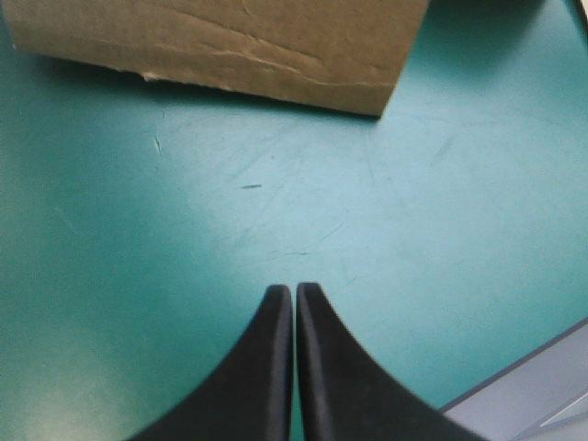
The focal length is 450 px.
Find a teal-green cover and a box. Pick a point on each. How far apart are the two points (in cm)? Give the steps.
Teal-green cover: pixel (185, 211), depth ≈ 21.0 cm
Box: pixel (231, 41), depth ≈ 19.8 cm
Offset across the image ≈ 7.8 cm
Depth offset = 21.0 - 19.8 = 1.2 cm
Distance = √(offset across the image² + depth offset²) = √(7.8² + 1.2²) = 7.9 cm
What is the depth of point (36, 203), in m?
0.21
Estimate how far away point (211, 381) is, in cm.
7.4
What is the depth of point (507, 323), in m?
0.20
